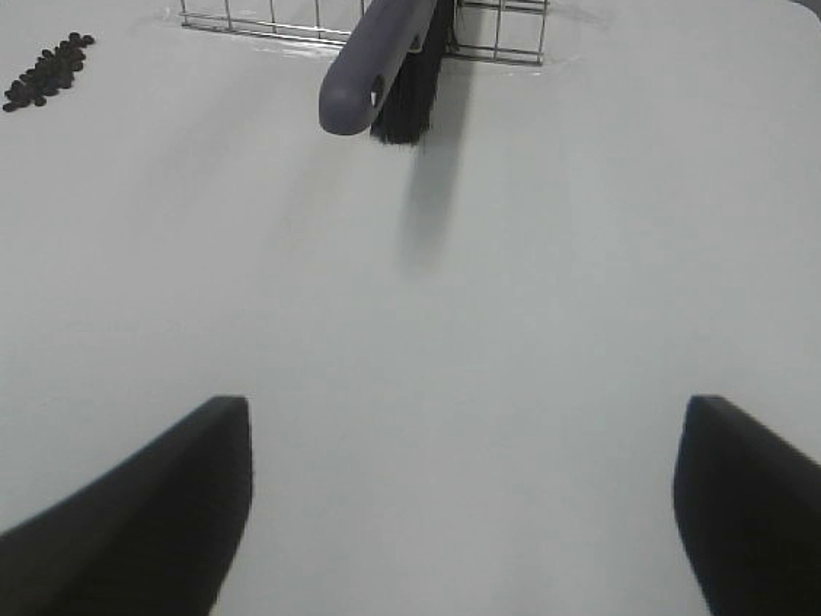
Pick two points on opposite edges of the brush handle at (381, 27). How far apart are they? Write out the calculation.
Physical span ≈ 3.7 cm
Edges: (362, 16), (415, 47)
Span in pixels = sqrt((415 - 362)^2 + (47 - 16)^2) = 61 px
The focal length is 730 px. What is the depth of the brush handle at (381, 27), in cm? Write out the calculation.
Depth = focal length * physical span / span in pixels = 730 * 3.7 / 61 = 44.3 cm
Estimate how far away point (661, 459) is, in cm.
37.5
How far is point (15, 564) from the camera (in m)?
0.07
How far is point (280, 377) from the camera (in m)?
0.39
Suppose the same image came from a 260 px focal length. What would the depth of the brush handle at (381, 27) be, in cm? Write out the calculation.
Depth = focal length * physical span / span in pixels = 260 * 3.7 / 61 = 15.8 cm
